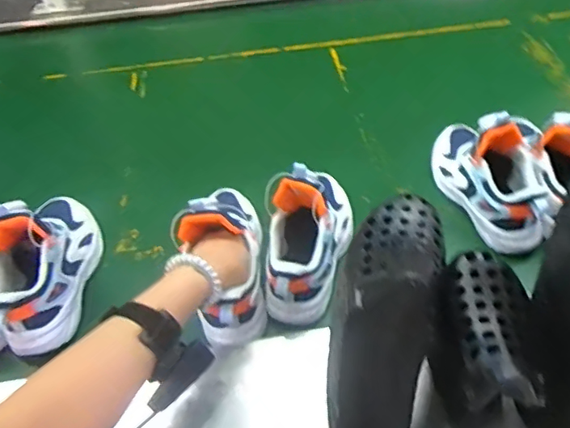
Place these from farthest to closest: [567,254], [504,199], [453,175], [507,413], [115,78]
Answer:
1. [115,78]
2. [453,175]
3. [504,199]
4. [507,413]
5. [567,254]

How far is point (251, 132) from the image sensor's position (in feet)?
3.49

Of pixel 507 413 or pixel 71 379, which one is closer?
pixel 71 379

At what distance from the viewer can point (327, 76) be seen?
104.7 centimetres

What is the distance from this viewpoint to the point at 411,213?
1.427ft

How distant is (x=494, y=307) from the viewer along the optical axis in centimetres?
39.5

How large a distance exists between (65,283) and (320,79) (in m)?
0.62

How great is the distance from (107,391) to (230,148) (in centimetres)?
67.0

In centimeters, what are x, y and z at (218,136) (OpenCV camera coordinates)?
(-12.6, -15.0, 105.2)

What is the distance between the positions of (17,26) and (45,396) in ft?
3.24

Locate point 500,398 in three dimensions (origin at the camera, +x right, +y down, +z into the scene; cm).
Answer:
(21.6, 18.4, 52.4)

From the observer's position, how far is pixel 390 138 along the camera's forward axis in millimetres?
1072

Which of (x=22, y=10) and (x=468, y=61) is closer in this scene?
(x=468, y=61)

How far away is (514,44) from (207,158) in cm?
62.8

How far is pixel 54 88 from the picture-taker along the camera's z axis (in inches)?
39.23

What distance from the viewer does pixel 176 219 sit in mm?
599

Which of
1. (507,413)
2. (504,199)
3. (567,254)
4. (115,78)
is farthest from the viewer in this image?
(115,78)

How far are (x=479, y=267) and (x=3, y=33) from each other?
1134mm

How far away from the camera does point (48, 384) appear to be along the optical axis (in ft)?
1.39

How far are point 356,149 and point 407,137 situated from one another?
0.358 ft

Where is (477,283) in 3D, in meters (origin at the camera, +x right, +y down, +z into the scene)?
(0.151, 0.055, 0.412)

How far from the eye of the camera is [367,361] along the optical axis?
41.9cm

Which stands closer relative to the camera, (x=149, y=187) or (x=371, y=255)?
(x=371, y=255)
